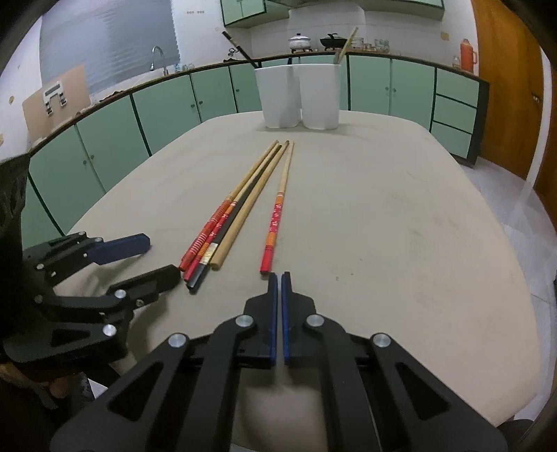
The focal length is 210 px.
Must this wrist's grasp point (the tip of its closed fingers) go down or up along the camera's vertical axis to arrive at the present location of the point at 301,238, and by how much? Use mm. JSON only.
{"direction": "up", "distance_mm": 29}

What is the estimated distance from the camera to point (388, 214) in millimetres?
169

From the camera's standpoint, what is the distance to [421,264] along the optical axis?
0.418 feet

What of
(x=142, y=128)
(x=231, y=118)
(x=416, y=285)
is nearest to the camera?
(x=416, y=285)

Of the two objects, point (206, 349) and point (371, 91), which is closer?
point (206, 349)

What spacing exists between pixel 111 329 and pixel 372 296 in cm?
14.5

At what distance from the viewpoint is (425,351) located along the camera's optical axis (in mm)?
84

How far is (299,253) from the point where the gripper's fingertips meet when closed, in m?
0.030

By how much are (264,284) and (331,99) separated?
32.7 cm

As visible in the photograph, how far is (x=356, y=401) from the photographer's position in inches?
1.58

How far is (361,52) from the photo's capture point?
3.888 ft

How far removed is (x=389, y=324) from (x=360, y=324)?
0.058 feet

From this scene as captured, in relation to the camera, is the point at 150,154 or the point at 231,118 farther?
the point at 150,154

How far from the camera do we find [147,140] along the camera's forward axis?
1.226 metres

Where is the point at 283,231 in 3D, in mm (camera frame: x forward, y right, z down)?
(168, 3, 2)

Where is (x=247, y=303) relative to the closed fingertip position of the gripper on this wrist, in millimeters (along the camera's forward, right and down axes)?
(-32, -16, -1)

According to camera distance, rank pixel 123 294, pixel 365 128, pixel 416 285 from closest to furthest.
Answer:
pixel 123 294, pixel 416 285, pixel 365 128

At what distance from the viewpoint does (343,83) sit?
4.843 feet

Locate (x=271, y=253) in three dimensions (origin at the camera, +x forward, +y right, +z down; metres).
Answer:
(0.146, -0.006, 0.018)

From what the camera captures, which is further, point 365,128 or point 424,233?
point 365,128

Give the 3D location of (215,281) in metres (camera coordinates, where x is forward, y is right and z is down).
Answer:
(0.139, -0.044, 0.037)

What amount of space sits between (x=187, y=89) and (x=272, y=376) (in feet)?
5.862

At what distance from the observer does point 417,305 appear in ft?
0.350

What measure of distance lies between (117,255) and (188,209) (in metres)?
0.088

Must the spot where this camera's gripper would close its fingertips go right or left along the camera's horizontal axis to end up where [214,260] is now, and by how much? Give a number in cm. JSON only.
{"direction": "left", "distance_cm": 4.7}

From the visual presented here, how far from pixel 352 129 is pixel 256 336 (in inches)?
14.70

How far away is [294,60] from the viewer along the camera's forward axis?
1545 millimetres
